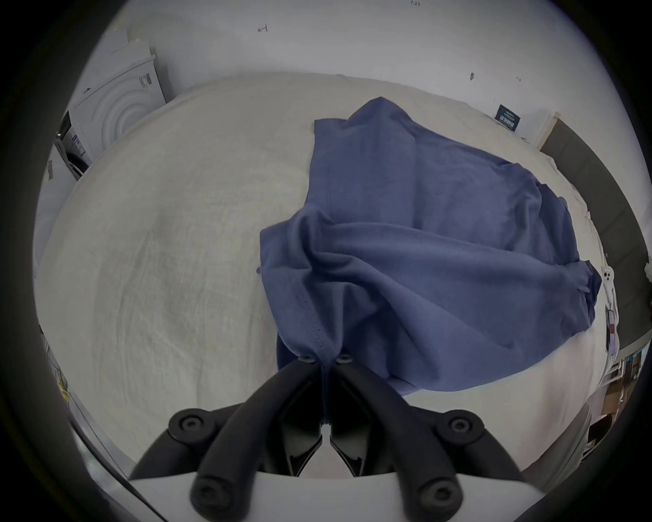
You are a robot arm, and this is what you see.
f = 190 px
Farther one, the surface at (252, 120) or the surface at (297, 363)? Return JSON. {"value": "surface at (252, 120)"}
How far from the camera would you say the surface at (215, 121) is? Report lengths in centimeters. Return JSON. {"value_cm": 26.2}
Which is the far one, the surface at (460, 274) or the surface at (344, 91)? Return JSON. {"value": "surface at (344, 91)"}
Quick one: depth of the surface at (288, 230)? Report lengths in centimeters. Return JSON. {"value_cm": 14.2}
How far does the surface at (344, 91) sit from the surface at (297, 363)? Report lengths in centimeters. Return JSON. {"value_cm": 54.3}
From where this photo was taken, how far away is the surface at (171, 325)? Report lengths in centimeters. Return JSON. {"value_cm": 11.4}
